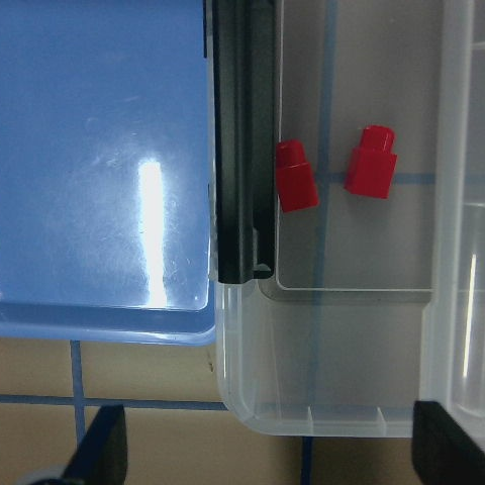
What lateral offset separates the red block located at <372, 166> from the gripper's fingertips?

10.2 cm to the right

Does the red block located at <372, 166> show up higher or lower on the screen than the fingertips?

higher

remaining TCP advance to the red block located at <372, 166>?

23.6 cm

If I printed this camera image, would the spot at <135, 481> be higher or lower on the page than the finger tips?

lower

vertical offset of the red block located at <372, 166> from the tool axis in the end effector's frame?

9.5 cm up

